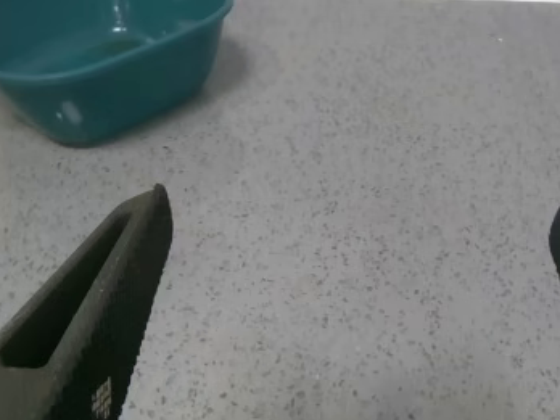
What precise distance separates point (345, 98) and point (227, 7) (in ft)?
0.414

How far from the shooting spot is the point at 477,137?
42.2 centimetres

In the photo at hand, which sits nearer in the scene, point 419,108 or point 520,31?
point 419,108

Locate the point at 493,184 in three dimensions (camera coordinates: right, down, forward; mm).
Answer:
(160, -19, 381)

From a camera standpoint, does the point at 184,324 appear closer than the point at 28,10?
Yes

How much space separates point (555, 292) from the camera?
1.011 feet

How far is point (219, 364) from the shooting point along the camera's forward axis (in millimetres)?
283

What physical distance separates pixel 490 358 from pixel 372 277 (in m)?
0.083

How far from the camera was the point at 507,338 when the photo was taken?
286mm

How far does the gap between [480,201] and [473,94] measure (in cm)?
14.3

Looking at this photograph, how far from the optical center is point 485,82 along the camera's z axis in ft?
1.580

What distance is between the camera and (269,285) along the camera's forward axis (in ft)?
1.054

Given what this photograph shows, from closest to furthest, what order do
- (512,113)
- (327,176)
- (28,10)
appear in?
(327,176), (512,113), (28,10)

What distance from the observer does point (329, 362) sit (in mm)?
281

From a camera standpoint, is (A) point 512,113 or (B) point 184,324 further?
(A) point 512,113

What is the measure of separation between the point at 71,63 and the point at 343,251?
0.334 metres

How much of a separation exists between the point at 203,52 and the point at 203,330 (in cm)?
22.3

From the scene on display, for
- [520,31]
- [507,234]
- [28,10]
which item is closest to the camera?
[507,234]

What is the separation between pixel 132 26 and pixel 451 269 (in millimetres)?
391

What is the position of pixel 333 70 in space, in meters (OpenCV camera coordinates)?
(0.052, -0.133, 0.502)

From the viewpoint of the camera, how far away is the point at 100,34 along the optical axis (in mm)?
530

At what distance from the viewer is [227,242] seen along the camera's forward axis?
0.349 meters

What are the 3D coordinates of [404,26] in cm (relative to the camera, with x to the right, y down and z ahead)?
(13.5, -19.7, 56.5)
